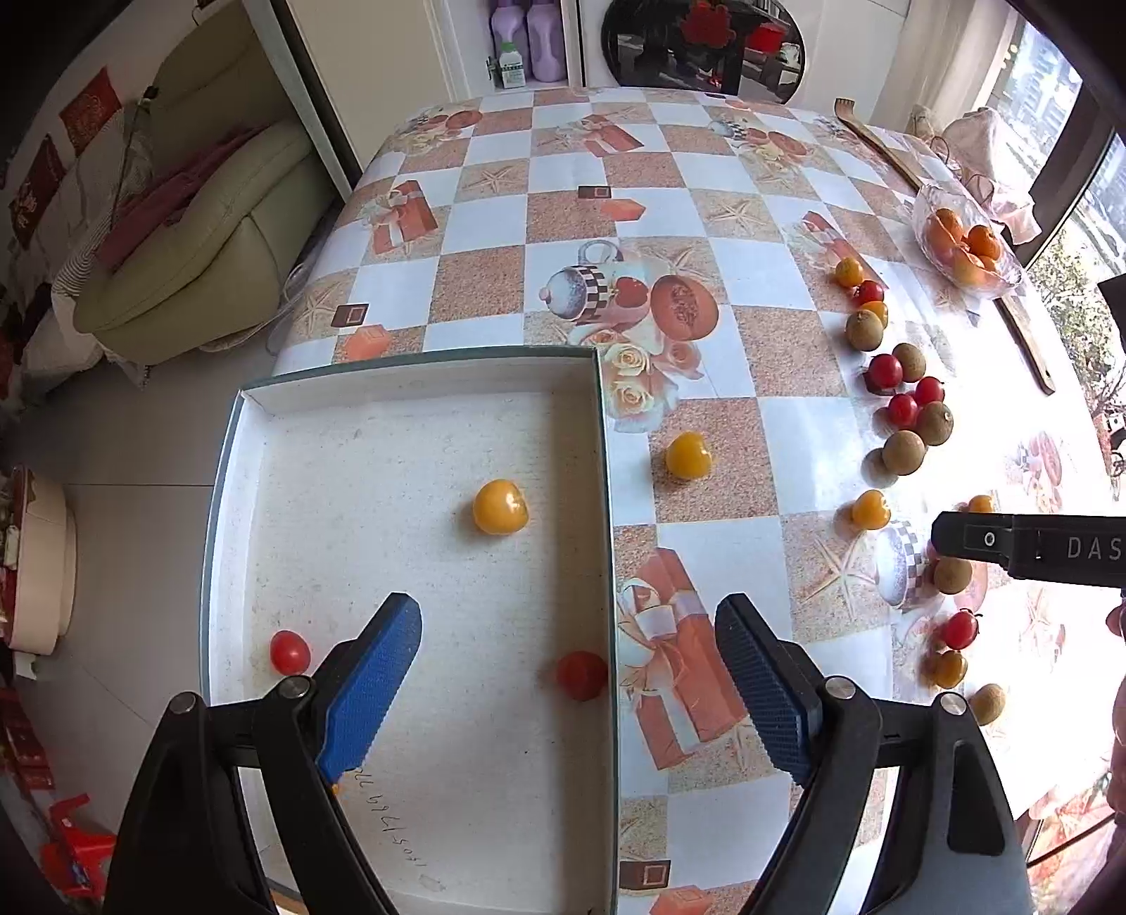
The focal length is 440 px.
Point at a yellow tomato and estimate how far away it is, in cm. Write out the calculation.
Position in the image: (500, 505)
Edges: (494, 479), (504, 535)
Size in the image = sqrt((504 - 494)**2 + (535 - 479)**2) = 57 px
True size ~ 2.4 cm
Distance from the camera = focal length * true size / size in the image = 440 * 2.4 / 57 = 18.5 cm
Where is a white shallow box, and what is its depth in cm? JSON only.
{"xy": [423, 374], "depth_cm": 20.9}
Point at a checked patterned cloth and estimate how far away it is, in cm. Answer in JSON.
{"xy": [634, 184], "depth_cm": 28.6}
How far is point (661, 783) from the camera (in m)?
0.16
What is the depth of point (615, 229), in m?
0.27
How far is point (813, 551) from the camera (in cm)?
19.1
